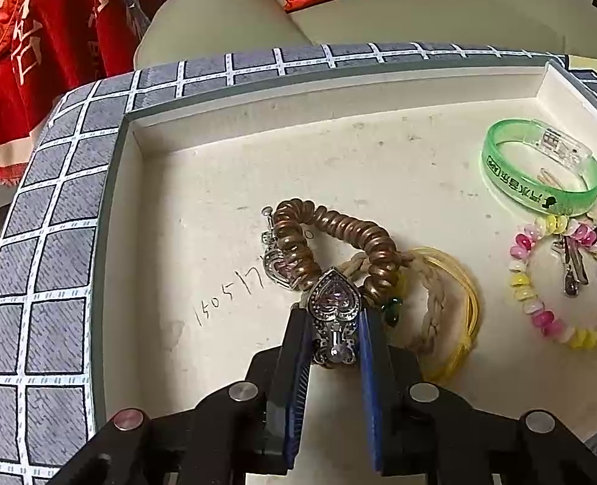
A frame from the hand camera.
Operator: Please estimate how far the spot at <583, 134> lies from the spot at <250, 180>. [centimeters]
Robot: 22.1 cm
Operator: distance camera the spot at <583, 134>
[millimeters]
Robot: 195 mm
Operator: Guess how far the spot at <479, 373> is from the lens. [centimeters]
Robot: 12.6 cm
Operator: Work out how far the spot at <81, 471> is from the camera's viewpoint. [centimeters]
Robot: 5.3 cm
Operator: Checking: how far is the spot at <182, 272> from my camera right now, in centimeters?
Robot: 16.2 cm
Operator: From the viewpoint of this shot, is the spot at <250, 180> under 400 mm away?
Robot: yes
